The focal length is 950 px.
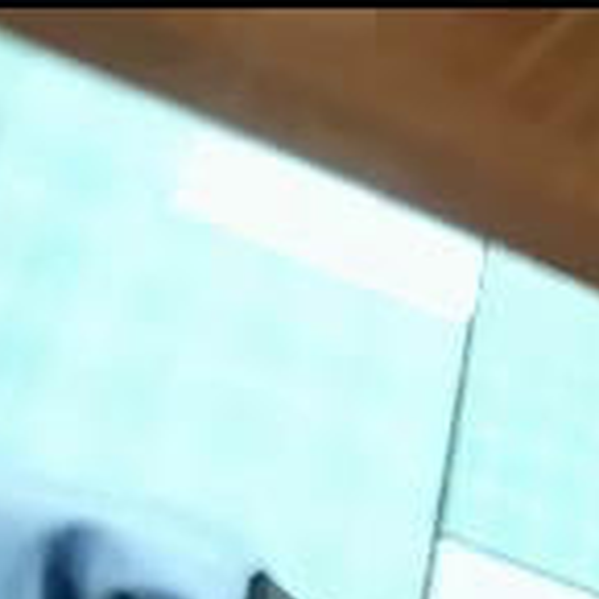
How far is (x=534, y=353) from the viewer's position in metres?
0.796

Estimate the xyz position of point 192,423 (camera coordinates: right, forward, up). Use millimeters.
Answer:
(-74, 646, -85)

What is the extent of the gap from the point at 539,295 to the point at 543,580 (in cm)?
23.9

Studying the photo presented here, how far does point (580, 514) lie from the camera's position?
0.755 meters

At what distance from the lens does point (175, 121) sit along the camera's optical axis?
742 millimetres

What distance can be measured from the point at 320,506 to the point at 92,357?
190 millimetres

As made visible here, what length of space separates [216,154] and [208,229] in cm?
6.5

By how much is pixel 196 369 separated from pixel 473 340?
0.239 meters

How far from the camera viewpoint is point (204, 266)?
703 millimetres

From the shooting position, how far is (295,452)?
2.198 feet

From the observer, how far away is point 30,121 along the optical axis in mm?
690

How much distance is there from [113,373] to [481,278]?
328 millimetres

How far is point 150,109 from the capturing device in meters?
0.734

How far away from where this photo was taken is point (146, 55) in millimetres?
748

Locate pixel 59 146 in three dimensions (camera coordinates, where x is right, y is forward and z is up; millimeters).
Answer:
(-174, 692, 111)

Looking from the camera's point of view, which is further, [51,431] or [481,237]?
[481,237]

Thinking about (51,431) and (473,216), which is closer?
(51,431)

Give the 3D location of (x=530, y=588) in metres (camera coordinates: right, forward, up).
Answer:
(0.174, 0.711, -0.218)

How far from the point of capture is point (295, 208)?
0.754 metres

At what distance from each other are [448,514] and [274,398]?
0.158 metres
